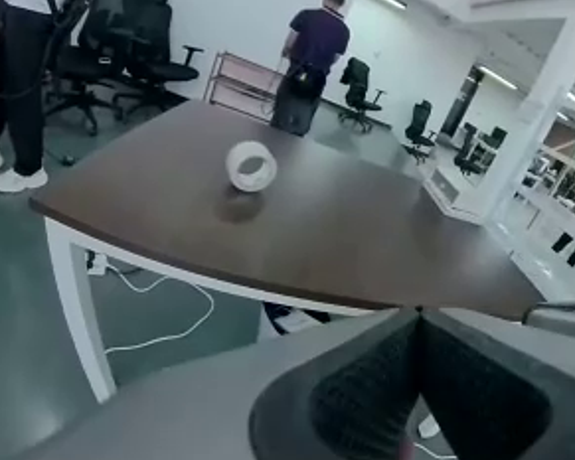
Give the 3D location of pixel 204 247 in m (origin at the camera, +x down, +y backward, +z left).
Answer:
(0.035, -0.613, 0.157)

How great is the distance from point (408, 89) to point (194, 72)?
14.322 ft

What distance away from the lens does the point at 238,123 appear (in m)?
1.18

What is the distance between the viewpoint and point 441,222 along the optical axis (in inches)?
39.18

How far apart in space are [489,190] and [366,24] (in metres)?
4.29

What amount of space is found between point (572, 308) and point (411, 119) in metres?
6.38

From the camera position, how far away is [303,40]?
2.10 meters

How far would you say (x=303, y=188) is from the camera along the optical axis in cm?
90.7

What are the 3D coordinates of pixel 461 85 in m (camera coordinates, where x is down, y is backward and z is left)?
(-3.017, -4.993, -3.469)

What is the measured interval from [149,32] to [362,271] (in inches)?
120.18

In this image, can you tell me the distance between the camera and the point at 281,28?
2712 mm

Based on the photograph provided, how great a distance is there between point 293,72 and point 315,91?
234 mm

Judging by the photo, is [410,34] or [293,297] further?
[410,34]

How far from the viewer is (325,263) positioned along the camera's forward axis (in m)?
0.66

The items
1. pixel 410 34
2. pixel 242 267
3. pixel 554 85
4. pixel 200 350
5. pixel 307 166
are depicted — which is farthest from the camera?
pixel 410 34

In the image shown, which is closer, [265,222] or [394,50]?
[265,222]

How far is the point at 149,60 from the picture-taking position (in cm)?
265.3

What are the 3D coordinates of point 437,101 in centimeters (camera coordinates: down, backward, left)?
(-268.3, -528.5, -300.2)

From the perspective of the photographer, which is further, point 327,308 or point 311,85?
point 311,85

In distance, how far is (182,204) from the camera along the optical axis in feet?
2.27

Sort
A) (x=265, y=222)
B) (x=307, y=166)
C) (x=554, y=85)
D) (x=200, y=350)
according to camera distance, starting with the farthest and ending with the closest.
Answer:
(x=554, y=85)
(x=200, y=350)
(x=307, y=166)
(x=265, y=222)

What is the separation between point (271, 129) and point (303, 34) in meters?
1.39

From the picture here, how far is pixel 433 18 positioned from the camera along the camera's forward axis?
14.377ft
